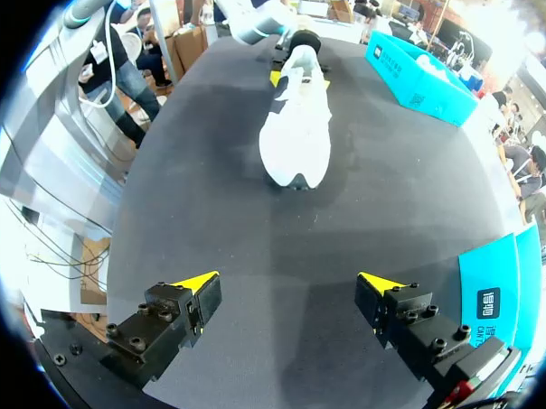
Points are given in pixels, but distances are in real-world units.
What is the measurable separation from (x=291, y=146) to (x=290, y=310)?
0.21 meters

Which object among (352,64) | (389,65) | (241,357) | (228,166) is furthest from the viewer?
(352,64)

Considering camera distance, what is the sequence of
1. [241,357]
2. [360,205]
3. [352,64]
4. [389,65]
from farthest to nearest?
1. [352,64]
2. [389,65]
3. [360,205]
4. [241,357]

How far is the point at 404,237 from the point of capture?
0.24 m

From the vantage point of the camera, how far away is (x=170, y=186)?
0.29 m

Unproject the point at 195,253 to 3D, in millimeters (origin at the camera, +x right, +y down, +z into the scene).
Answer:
(-110, 68, 246)

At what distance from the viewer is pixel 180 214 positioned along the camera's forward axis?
270 millimetres

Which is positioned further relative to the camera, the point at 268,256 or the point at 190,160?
the point at 190,160

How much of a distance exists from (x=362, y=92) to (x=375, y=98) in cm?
4.0

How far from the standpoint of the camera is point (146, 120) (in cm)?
137.7

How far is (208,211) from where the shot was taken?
0.27 meters

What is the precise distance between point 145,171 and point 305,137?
0.30 m

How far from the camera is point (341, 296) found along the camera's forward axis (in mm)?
218

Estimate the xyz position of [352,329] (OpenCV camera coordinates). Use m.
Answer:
(0.102, 0.167, 0.197)

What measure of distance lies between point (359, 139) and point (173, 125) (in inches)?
15.56

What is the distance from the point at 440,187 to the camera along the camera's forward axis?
0.28 meters

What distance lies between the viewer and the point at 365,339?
7.42 inches

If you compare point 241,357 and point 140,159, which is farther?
point 140,159

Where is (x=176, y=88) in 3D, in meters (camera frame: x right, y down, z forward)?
(-0.288, -0.335, 0.427)

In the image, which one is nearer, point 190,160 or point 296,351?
point 296,351

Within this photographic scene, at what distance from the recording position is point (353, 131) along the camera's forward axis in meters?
0.33

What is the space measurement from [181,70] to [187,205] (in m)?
2.06

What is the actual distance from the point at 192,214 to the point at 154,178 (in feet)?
0.40
